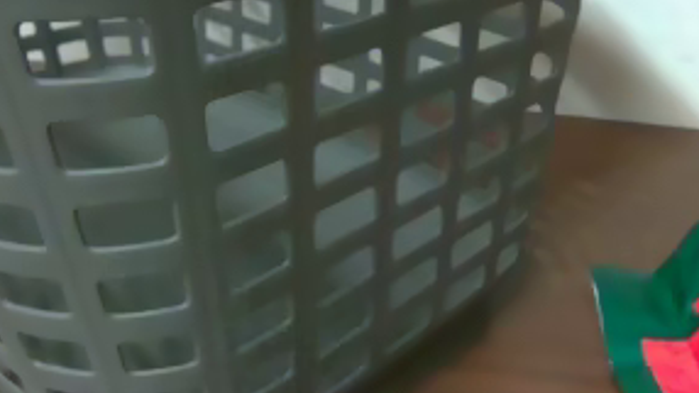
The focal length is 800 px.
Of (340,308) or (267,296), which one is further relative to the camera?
(340,308)

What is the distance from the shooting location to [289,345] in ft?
0.851

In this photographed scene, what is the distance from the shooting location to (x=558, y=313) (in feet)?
1.288

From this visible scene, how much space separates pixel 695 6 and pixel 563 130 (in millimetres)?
129

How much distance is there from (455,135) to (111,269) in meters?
0.116

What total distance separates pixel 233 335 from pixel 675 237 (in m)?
0.313

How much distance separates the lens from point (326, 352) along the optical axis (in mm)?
277

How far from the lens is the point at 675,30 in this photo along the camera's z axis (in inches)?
21.78

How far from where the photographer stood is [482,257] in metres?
0.323

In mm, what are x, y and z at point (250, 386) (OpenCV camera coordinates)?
(-30, 60, 257)

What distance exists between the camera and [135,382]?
23.3cm

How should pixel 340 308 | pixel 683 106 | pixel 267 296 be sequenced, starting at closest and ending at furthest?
pixel 267 296 < pixel 340 308 < pixel 683 106

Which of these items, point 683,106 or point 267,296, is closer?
point 267,296

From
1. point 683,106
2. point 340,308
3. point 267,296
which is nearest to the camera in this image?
point 267,296

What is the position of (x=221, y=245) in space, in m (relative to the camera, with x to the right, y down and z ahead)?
(-0.031, 0.013, 0.213)

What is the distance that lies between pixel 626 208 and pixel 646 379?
7.73 inches

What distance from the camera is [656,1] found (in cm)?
54.9

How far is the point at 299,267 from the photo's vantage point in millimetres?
242

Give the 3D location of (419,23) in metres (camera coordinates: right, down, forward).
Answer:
(0.020, -0.048, 0.227)

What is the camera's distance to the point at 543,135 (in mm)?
310

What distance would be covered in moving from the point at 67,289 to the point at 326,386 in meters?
0.106
